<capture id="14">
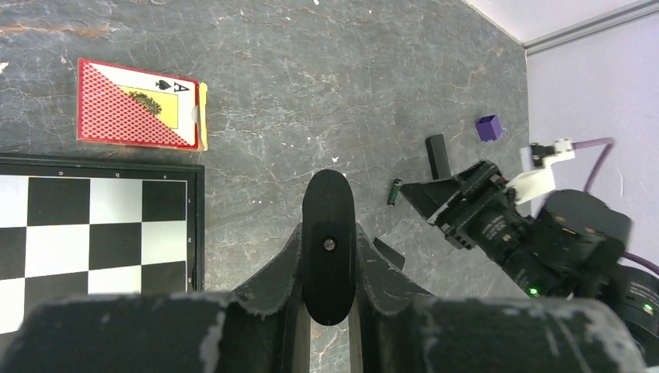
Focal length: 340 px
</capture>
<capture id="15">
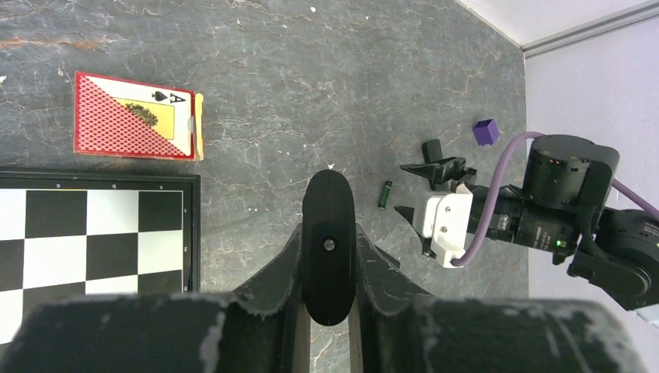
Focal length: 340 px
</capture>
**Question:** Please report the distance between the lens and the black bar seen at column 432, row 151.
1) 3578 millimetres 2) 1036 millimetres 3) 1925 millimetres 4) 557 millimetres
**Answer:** 4)

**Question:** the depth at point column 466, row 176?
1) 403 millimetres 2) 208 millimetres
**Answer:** 1)

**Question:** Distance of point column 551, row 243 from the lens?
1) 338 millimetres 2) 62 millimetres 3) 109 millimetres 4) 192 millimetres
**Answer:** 1)

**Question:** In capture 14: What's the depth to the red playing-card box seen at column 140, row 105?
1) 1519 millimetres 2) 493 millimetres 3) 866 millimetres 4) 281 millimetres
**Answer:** 4)

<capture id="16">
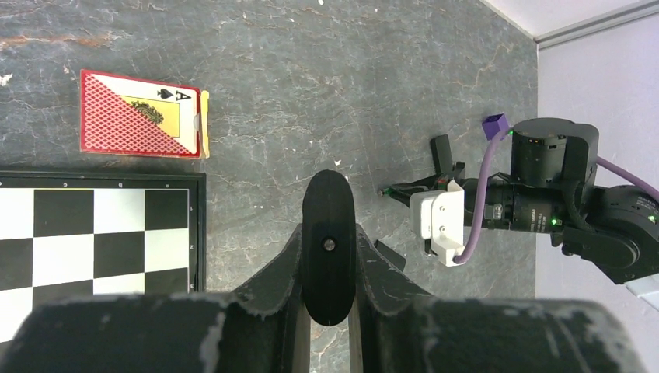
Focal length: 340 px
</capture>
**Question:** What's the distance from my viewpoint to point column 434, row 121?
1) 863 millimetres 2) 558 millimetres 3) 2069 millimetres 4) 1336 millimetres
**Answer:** 2)

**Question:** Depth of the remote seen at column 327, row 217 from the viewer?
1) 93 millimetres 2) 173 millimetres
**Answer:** 1)

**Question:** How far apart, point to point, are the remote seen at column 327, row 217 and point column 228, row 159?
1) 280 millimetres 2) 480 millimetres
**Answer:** 1)

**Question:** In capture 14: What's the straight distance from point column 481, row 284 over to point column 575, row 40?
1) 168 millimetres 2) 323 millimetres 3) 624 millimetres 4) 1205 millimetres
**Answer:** 3)

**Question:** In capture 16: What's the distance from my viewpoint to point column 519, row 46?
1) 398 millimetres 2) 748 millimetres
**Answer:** 2)

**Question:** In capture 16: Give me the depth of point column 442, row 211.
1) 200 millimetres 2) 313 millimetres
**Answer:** 2)

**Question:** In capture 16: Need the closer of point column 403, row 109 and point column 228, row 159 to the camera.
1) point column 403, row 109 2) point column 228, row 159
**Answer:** 2)

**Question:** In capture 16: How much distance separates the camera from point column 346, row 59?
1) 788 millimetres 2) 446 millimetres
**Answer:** 2)

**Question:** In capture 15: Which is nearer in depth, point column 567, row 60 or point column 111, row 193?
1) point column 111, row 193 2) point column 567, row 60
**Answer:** 1)

